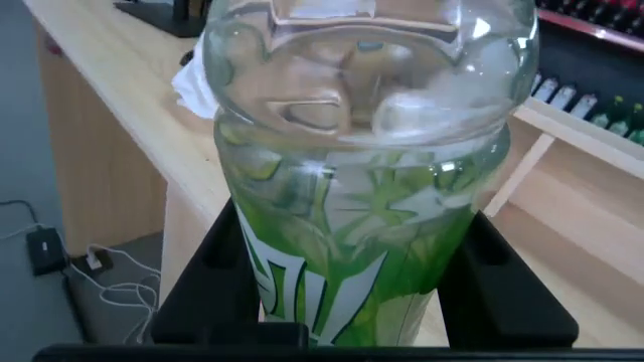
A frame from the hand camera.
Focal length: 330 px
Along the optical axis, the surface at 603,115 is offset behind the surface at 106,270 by 0.22 metres.
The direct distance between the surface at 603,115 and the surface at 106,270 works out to 2.36 metres.
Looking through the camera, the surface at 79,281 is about 1.30 metres away.
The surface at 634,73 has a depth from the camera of 1.55 metres.
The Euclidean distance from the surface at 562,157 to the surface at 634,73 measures 1.56 metres.
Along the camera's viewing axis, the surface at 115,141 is 1.15 metres out.
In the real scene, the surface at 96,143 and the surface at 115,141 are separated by 0.06 metres, point to point.
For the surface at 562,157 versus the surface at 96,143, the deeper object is the surface at 96,143.
